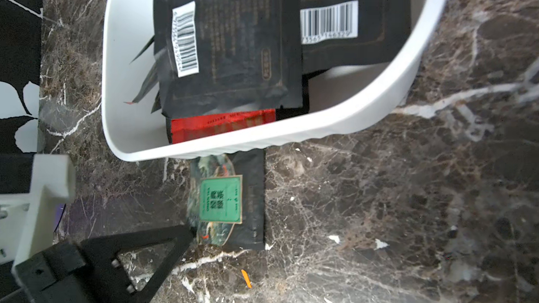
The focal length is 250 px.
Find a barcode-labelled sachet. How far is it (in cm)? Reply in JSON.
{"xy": [326, 22], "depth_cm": 12.0}
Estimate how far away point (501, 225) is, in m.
0.12
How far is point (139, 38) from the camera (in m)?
0.23
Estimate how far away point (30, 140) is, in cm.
50.2
